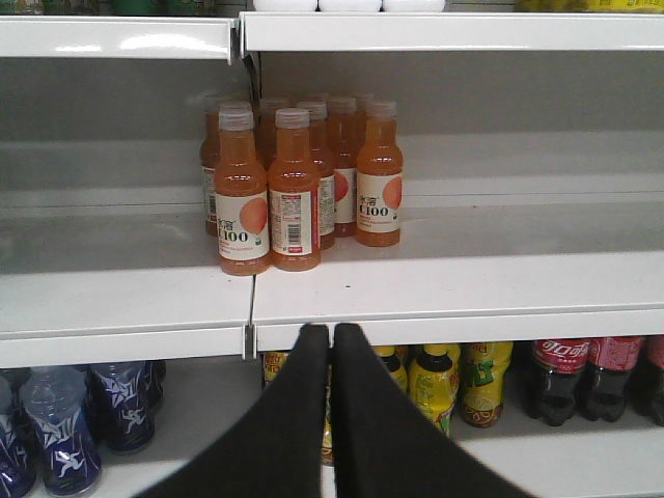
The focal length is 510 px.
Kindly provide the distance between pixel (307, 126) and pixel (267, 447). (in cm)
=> 55.6 cm
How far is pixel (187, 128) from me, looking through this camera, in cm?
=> 80.3 cm
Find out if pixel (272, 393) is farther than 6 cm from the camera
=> Yes
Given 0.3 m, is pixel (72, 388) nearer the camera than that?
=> No
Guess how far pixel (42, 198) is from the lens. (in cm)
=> 81.8 cm
